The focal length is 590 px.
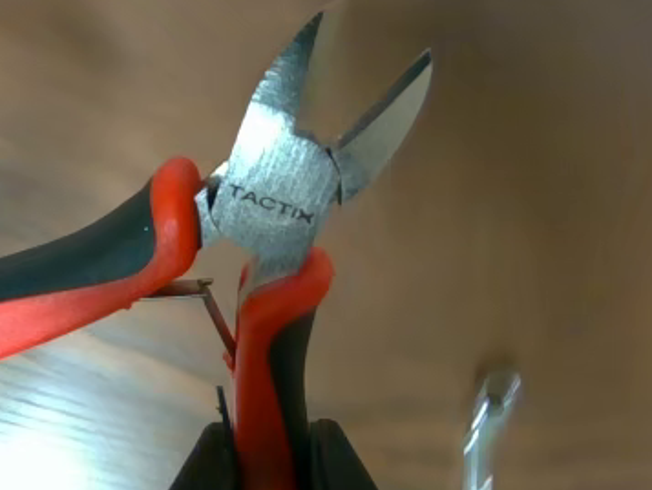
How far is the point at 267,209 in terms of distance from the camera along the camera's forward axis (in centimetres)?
7.4

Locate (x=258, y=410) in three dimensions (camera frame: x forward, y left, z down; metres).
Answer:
(0.079, 0.009, 0.022)

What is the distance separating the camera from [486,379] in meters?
0.304

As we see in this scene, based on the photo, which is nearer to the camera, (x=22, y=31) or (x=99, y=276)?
(x=99, y=276)

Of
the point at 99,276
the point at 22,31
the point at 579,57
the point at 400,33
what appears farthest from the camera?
the point at 579,57

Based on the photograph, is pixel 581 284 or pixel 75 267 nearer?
pixel 75 267

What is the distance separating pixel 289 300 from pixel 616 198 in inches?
11.16

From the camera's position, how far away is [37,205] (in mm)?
253

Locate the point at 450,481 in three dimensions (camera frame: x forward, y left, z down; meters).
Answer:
(0.302, -0.061, 0.118)

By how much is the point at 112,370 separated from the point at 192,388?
1.50 inches

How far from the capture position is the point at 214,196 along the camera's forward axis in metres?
0.073

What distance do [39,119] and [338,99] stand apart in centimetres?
13.6

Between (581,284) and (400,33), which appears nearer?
(400,33)

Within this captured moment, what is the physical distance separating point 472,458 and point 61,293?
0.276 metres

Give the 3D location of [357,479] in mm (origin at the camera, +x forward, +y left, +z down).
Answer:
(72, -4, 28)

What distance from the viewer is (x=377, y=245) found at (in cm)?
28.9

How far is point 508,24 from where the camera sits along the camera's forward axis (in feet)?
0.976

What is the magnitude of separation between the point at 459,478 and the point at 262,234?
0.879 feet

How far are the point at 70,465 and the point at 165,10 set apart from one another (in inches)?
8.37

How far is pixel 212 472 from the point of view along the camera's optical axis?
0.072 meters

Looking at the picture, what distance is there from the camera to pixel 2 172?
24.9 cm

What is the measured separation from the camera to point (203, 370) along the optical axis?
0.895 feet

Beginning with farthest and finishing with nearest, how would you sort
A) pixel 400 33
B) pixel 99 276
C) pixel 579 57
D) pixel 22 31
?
pixel 579 57, pixel 400 33, pixel 22 31, pixel 99 276
